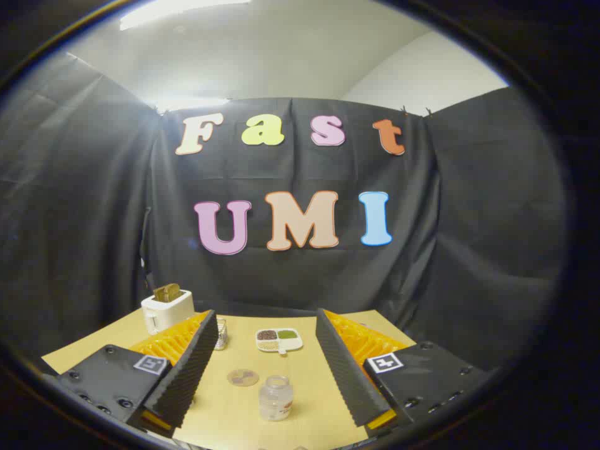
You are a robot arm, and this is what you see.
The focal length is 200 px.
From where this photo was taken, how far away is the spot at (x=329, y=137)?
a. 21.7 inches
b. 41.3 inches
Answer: b
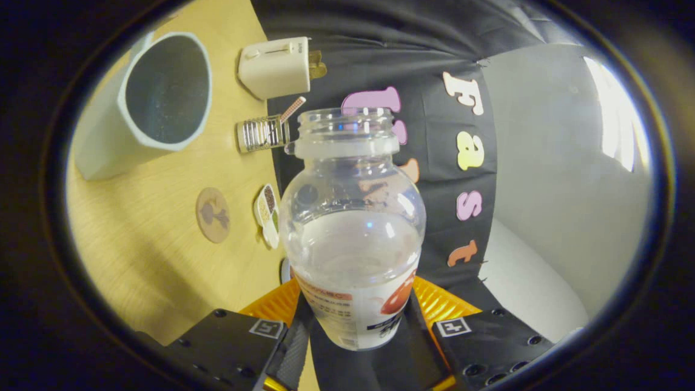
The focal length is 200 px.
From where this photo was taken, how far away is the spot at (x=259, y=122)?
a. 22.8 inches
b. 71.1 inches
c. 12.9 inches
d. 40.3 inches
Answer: c
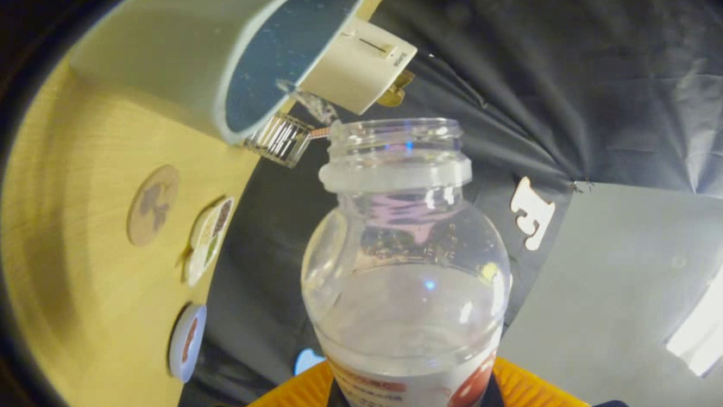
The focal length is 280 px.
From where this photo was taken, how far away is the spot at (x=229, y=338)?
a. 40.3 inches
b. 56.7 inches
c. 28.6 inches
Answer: c
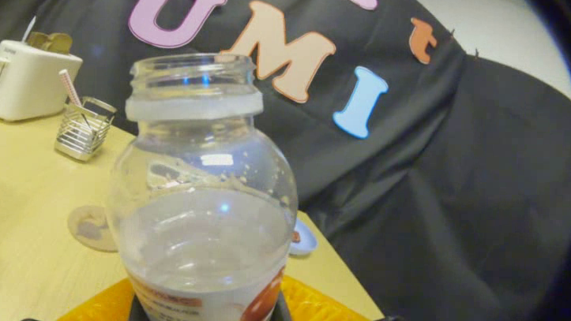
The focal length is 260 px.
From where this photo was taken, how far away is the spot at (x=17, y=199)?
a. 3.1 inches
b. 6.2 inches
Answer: b
